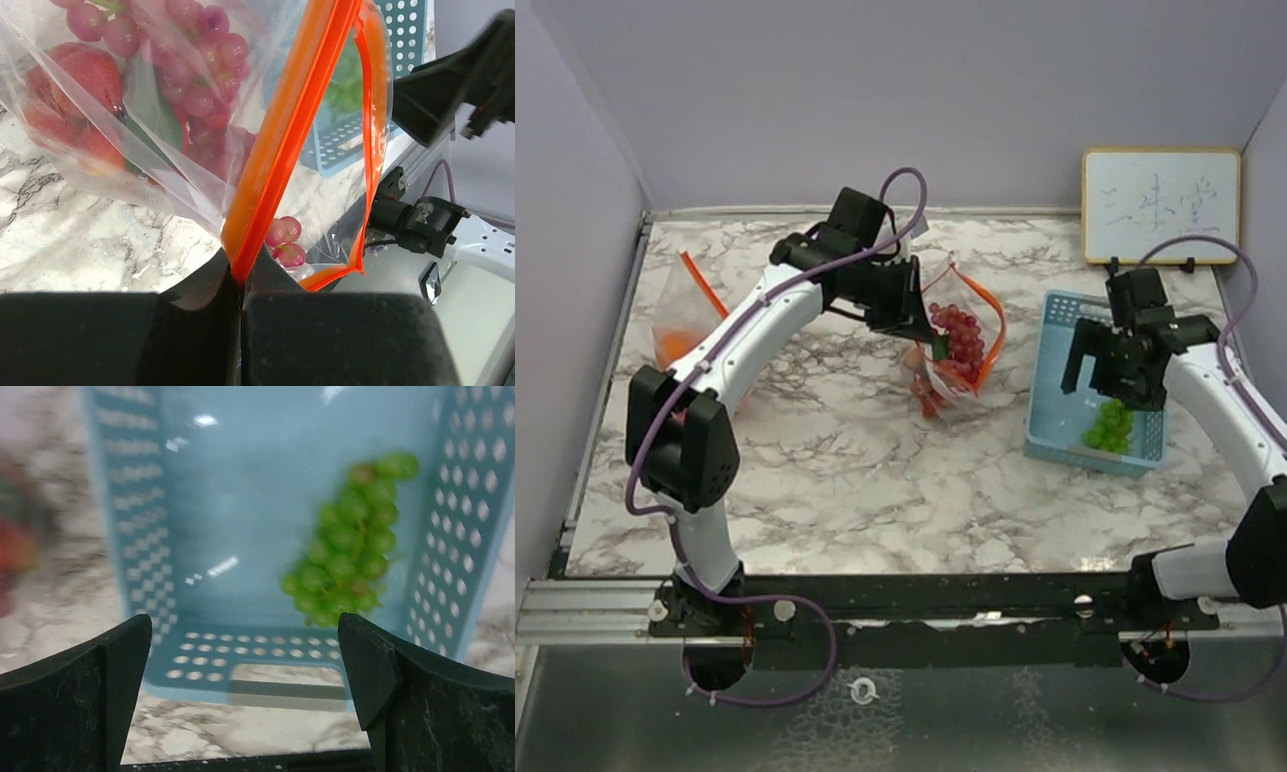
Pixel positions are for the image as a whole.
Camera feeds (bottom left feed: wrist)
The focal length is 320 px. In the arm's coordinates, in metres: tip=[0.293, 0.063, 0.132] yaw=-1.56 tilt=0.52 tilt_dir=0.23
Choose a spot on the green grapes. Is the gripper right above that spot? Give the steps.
Green grapes: at (350, 543)
Where the gripper would land: (265, 551)
Error right in the picture ~ 0.060 m
Error up in the picture ~ 0.017 m
Picture right, in the arm's axes = (cos(yaw), sin(yaw)) = (cos(-1.56), sin(-1.56)) = (0.011, -1.000)
Picture up, in the arm's axes = (-sin(yaw), cos(yaw)) = (1.000, 0.011)
Move = error right * picture right + error up * picture up = 0.060 * (0.011, -1.000) + 0.017 * (1.000, 0.011) = (0.018, -0.060) m
New position = tip + move = (0.293, 0.063) + (0.018, -0.060) = (0.311, 0.003) m
Distance to move = sqrt(0.018**2 + (-0.060)**2) = 0.063 m
Lined up (within 0.02 m)? 0.063 >= 0.02, so no
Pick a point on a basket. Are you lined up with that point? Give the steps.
Basket: at (242, 507)
Where the gripper would land: (265, 551)
Error right in the picture ~ -0.019 m
Error up in the picture ~ 0.036 m
Picture right, in the arm's axes = (cos(yaw), sin(yaw)) = (cos(-1.56), sin(-1.56)) = (0.011, -1.000)
Picture up, in the arm's axes = (-sin(yaw), cos(yaw)) = (1.000, 0.011)
Move = error right * picture right + error up * picture up = -0.019 * (0.011, -1.000) + 0.036 * (1.000, 0.011) = (0.036, 0.019) m
New position = tip + move = (0.293, 0.063) + (0.036, 0.019) = (0.329, 0.082) m
Distance to move = sqrt(0.036**2 + 0.019**2) = 0.041 m
Lined up (within 0.02 m)? 0.041 >= 0.02, so no
